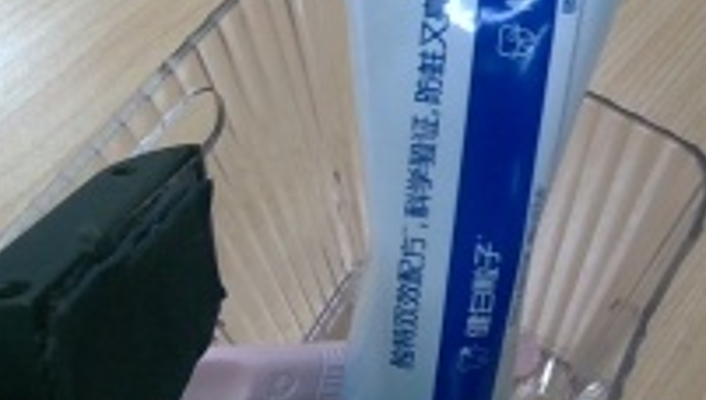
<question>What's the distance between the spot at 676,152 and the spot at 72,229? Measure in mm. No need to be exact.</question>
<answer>96</answer>
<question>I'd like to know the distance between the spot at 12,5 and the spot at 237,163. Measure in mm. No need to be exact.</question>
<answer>188</answer>
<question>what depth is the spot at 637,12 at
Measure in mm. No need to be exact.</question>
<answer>281</answer>
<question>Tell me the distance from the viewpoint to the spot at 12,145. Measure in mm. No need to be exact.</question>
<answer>276</answer>
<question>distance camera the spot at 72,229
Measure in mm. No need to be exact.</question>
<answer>83</answer>
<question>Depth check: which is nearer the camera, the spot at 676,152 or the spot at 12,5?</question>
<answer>spot at 676,152</answer>
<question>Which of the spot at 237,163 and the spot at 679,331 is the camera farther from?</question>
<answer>spot at 679,331</answer>
